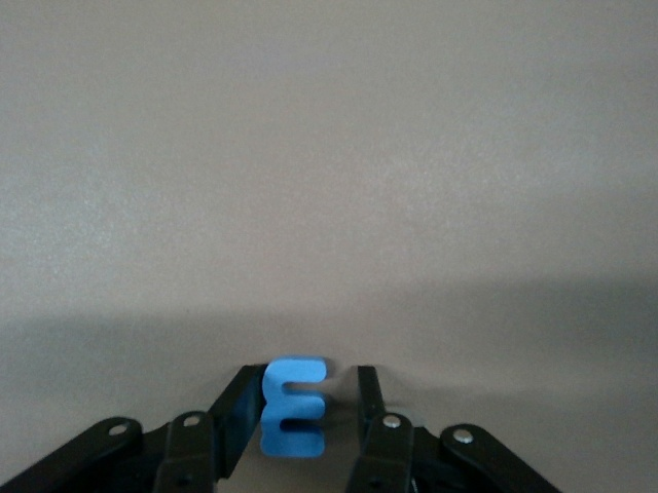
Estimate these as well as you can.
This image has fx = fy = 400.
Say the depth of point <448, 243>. The scene depth at point <448, 243> is 15.5 cm.
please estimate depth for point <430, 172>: Point <430, 172> appears at a camera distance of 15.6 cm.
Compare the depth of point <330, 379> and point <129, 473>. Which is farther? Between point <330, 379> and point <129, 473>, the object deeper in the scene is point <330, 379>.
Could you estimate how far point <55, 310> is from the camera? The z-distance from the camera to point <55, 310> is 15.2 cm.
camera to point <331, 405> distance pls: From the viewpoint of this photo, point <331, 405> is 15.1 cm away.
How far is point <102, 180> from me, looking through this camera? The range from the camera to point <102, 180> is 15.4 cm.
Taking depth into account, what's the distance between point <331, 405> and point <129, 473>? As the crow flies, point <331, 405> to point <129, 473> is 7.2 cm.
